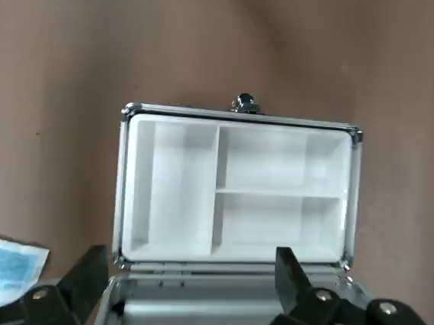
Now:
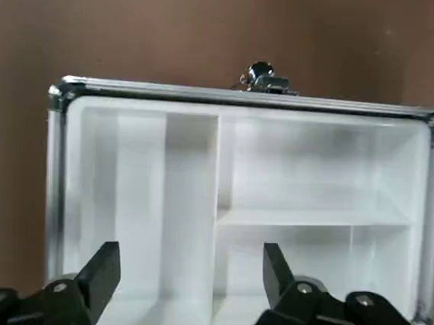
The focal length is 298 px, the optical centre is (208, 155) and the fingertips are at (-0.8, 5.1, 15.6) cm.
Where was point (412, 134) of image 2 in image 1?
[340, 140]
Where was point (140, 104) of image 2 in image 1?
[172, 119]
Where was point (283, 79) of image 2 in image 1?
[258, 105]
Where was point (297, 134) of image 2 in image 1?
[266, 139]
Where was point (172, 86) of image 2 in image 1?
[190, 109]
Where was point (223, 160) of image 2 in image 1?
[220, 154]
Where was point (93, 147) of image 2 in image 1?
[142, 145]
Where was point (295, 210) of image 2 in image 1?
[266, 188]
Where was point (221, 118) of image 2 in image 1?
[219, 128]
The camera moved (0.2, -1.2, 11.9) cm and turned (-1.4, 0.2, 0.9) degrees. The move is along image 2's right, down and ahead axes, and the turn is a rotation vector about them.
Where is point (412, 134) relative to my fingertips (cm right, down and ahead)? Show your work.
Match in image 1: (340, 140)
Lens distortion: small
Without the rotation = (340, 140) rotated by (1.4, -0.2, -0.9) degrees = (339, 131)
Parallax in x = 339 - 412 = -73 px
Pixels from centre = 339 - 208 = 131 px
Depth = (focal length × move right - pixels from centre × move ahead) / parallax = (298 × 0.2 - 131 × 11.9) / (-73) = (59.6 - 1558.9) / (-73) = -1499.3 / (-73) = 20.5 cm
Right of the camera ≈ 14.2 cm
Down from the camera ≈ -1.4 cm
From the fingertips = (right, down, depth) - fingertips = (14.2, -1.4, 20.5) - (-0.8, 5.1, 15.6) = (15.0, -6.5, 4.9) cm
If I closed now, would that point be between the fingertips? no
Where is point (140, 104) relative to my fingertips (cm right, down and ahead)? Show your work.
Match in image 1: (172, 119)
Lens distortion: small
Without the rotation = (172, 119) rotated by (1.4, -0.2, -0.9) degrees = (170, 112)
Parallax in x = 170 - 140 = 30 px
Pixels from centre = 170 - 208 = -38 px
Depth = (focal length × move right - pixels from centre × move ahead) / parallax = (298 × 0.2 - (-38) × 11.9) / 30 = (59.6 - (-452.2)) / 30 = 511.8 / 30 = 17.1 cm
Right of the camera = (x - centre x) × depth / focal length = (140 - 208) × 17.1 / 298 = -3.9 cm
Down from the camera = (y - centre y) × depth / focal length = (104 - 155) × 17.1 / 298 = -2.9 cm
From the fingertips = (right, down, depth) - fingertips = (-3.9, -2.9, 17.1) - (-0.8, 5.1, 15.6) = (-3.1, -8.0, 1.5) cm
If I closed now, would that point be between the fingertips? no
